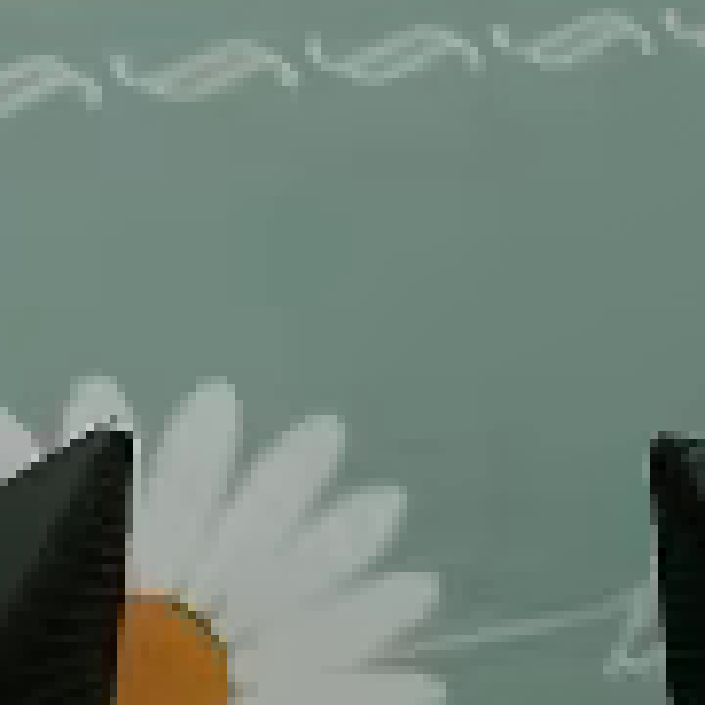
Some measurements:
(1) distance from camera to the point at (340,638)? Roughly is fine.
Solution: 0.35 metres
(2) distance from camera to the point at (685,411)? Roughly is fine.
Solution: 0.36 metres
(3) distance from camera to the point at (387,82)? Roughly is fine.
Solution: 0.33 metres
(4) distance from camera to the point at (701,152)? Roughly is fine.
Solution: 0.35 metres
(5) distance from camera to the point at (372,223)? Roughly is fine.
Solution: 0.34 metres
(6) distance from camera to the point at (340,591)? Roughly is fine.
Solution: 0.35 metres
